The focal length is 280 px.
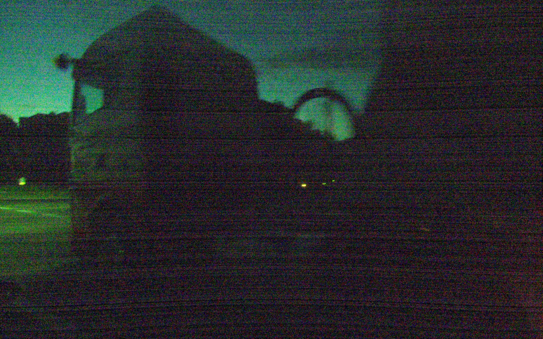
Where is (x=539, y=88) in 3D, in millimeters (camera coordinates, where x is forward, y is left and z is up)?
(1962, -1893, 584)

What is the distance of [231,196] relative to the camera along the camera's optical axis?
3.53 meters

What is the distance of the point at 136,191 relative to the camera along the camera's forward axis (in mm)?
3338

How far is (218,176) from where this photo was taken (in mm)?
3464

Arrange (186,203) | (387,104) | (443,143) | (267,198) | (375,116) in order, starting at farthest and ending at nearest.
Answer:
(267,198), (186,203), (375,116), (387,104), (443,143)

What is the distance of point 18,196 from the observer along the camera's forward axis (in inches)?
877

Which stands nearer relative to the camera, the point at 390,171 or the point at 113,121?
the point at 390,171

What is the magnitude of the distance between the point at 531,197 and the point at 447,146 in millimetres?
631

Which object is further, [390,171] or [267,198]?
[267,198]

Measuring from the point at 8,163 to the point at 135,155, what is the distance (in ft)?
118

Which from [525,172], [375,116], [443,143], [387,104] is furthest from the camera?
[375,116]

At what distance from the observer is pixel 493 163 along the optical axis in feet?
6.98

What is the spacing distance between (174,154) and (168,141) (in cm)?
18

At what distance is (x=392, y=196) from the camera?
2.60 m

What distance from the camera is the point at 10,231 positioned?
27.6 ft

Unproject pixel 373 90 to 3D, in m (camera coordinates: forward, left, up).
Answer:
(2.59, -0.95, 0.76)

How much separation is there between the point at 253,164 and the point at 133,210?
5.65 ft

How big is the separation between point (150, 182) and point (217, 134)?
0.95 m

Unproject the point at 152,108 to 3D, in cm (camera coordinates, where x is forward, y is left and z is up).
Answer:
(321, 138, 74)

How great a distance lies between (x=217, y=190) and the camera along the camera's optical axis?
3.66 metres

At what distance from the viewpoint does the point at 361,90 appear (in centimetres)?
268

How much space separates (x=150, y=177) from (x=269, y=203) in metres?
1.99

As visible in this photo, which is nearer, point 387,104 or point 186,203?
point 387,104
